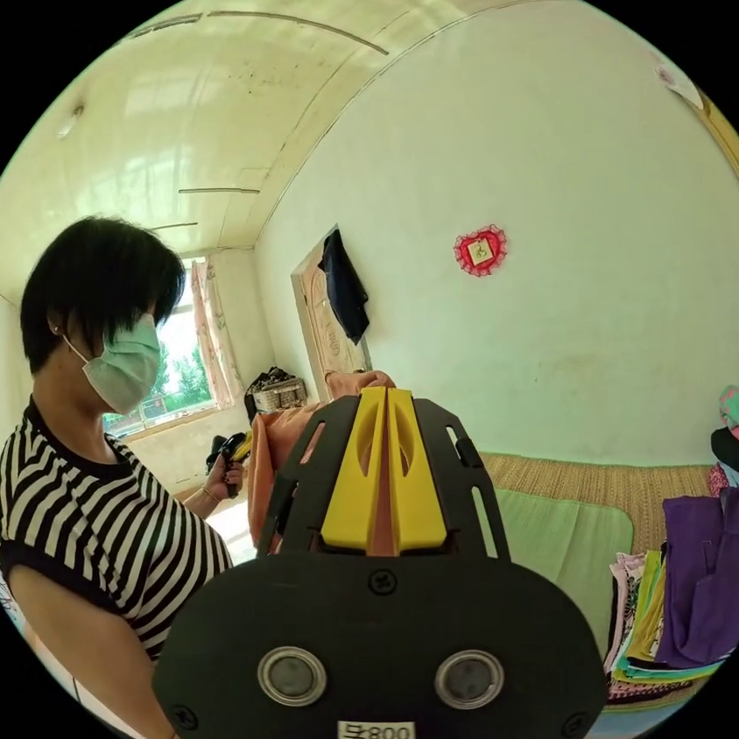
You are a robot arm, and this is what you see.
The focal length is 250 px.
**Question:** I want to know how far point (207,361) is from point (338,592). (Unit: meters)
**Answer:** Roughly 4.22 m.

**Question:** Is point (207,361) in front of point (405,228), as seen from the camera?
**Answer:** No.

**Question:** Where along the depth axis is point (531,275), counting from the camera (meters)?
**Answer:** Roughly 1.00 m.

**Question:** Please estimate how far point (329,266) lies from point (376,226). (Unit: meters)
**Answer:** Roughly 0.54 m.

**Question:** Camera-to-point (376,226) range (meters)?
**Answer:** Roughly 1.69 m.

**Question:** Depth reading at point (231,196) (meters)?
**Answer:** Roughly 2.45 m.

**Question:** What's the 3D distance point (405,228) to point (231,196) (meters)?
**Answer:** Roughly 2.55 m.

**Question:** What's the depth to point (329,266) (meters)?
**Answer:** Roughly 2.02 m.

